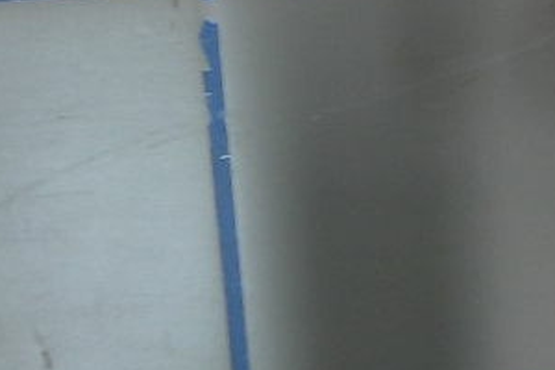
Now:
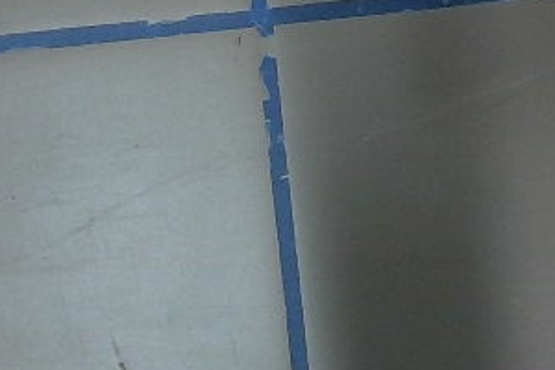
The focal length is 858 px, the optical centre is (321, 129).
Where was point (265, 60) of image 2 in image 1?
[205, 25]
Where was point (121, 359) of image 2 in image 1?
[43, 349]
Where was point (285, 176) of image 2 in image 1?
[227, 156]
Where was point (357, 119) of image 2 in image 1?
[308, 95]
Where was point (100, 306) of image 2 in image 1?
[20, 291]
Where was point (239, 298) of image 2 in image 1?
[173, 287]
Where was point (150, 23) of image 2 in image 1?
out of view
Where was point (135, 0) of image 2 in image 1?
out of view
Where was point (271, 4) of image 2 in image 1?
out of view
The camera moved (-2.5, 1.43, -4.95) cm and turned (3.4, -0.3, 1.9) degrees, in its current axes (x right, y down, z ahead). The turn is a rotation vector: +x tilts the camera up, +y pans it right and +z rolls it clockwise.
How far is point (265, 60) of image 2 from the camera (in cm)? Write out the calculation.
Same point in image 1: (205, 25)
Lens distortion: small
Corrected for the turn = (205, 25) rotated by (-3.4, 0.3, -1.9) degrees = (208, 80)
Parallax in x = 208 - 265 = -57 px
Pixels from centre = 208 - 321 = -113 px
Depth = (focal length * move right - pixels from centre * move ahead) / parallax = (858 * (-2.5) - (-113) * (-4.95)) / (-57) = (-2145 - 559.35) / (-57) = -2704.35 / (-57) = 47.4 cm
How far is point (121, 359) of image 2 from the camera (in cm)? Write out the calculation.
Same point in image 1: (43, 349)
Lens distortion: small
Corrected for the turn = (43, 349) rotated by (-3.4, 0.3, -1.9) degrees = (52, 413)
Parallax in x = 52 - 121 = -69 px
Pixels from centre = 52 - 321 = -269 px
Depth = (focal length * move right - pixels from centre * move ahead) / parallax = (858 * (-2.5) - (-269) * (-4.95)) / (-69) = (-2145 - 1331.55) / (-69) = -3476.55 / (-69) = 50.4 cm
